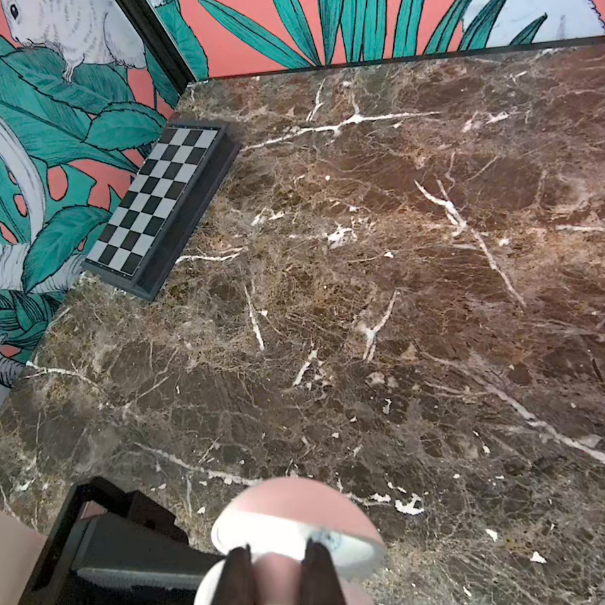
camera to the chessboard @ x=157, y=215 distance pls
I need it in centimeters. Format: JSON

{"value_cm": 56.2}

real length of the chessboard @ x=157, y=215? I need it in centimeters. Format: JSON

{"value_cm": 25.0}

